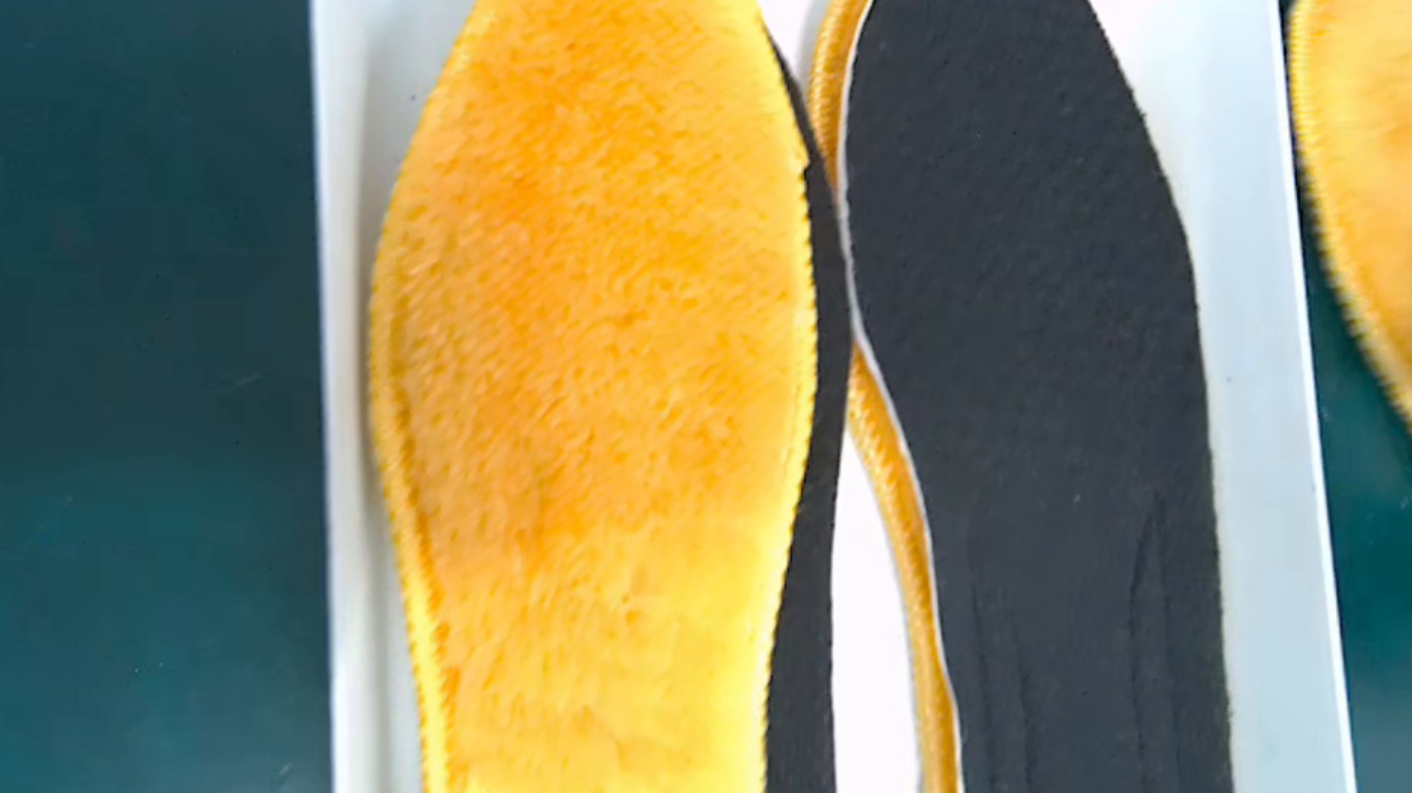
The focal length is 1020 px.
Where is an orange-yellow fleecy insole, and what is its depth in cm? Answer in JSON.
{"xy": [594, 322], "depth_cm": 17.3}
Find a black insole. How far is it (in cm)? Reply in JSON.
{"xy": [1007, 203], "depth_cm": 20.5}
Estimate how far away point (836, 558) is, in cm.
19.8
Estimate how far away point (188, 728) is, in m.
0.18
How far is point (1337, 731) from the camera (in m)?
0.20
